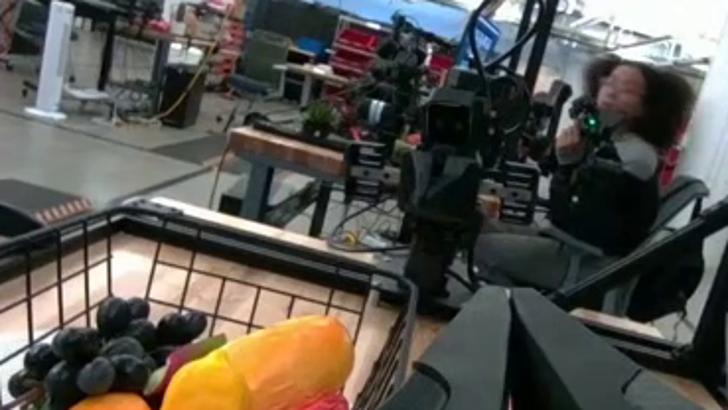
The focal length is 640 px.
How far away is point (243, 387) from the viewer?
35.5 cm

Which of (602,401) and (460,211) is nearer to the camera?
(602,401)

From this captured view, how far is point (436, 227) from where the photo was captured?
0.74m

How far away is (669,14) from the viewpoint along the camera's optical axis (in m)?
4.56

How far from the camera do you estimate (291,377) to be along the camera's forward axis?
0.38 m

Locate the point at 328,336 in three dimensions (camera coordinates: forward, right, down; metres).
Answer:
(0.415, -0.021, 0.084)

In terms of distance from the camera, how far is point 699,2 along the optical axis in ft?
14.72

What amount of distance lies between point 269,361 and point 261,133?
59.89 inches

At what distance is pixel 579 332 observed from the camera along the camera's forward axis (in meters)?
0.08

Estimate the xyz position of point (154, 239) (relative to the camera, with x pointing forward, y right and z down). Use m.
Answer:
(0.790, -0.240, 0.040)

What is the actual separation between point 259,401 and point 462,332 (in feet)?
0.97

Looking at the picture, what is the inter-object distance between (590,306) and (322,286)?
33.8 centimetres

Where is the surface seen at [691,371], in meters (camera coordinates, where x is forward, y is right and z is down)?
(0.725, 0.397, 0.203)

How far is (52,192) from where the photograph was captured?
3610mm

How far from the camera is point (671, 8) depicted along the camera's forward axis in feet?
14.92

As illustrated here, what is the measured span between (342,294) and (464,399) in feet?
2.28

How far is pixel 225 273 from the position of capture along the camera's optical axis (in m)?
0.74

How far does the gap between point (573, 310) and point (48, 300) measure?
1.843 feet

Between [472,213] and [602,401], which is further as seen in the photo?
[472,213]

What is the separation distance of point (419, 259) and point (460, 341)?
0.68m
